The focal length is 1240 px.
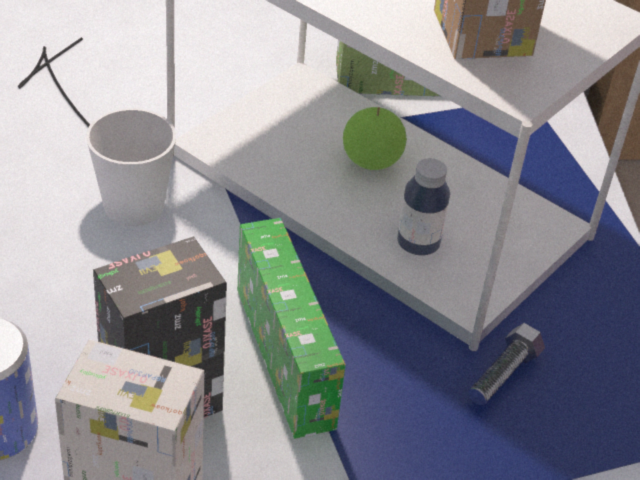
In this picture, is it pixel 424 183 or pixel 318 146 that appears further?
pixel 318 146

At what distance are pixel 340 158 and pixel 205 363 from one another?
1.240 feet

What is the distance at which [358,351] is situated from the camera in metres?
1.184

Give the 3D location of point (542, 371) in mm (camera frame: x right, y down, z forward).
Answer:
(212, 125, 1183)

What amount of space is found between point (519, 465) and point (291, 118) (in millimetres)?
503

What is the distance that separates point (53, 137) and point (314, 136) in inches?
11.44

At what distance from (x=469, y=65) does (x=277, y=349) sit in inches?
11.83

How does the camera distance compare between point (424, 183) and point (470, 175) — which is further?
point (470, 175)

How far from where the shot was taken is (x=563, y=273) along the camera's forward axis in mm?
1283

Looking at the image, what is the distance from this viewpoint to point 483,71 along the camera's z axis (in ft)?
3.473

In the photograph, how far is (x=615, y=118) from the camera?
257.7 cm

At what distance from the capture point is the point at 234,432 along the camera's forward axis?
110.6cm

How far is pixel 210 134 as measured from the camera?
4.517ft

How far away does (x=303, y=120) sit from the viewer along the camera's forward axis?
4.617ft

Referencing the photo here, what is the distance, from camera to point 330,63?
5.001 feet

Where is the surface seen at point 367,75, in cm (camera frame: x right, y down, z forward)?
(5.6, -19.4, 146.5)

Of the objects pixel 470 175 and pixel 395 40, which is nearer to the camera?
pixel 395 40
